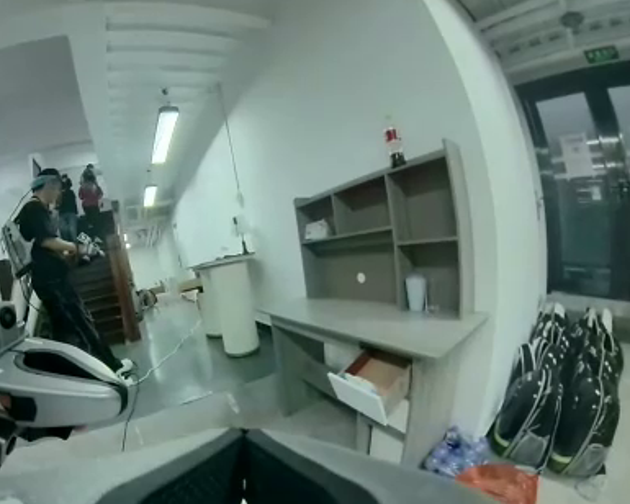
**Using depth, how far is point [193, 193] from point [365, 436]? I need it in m.**
3.74 metres

**What is the distance between the camera and point [123, 92]? I need it in m.**
1.87 metres

**How far from the camera would you say point [308, 331] is? I need it in m.**
1.04 metres

**how far is point [369, 293] from point [123, 92] in real life
I need it in m.**
2.86 metres

**Tell me the distance from the viewpoint to point [365, 436]. I need it in m.**
0.87 metres

**At what distance from the camera does point [369, 293] appear? I need it in m.**
1.31 metres

**Tell me the distance between the camera and point [193, 193]. I need it in m.**
3.50 metres

